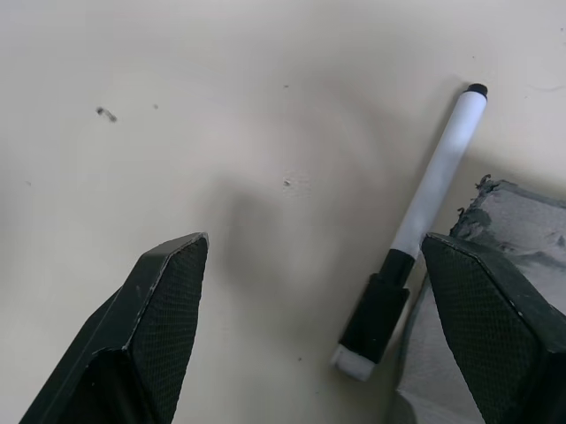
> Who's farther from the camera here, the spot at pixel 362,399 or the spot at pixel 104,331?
The spot at pixel 362,399 sits farther back.
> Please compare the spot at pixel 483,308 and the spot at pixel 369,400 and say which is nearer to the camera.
The spot at pixel 483,308 is closest.
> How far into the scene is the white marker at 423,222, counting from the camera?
Its depth is about 11.4 cm.
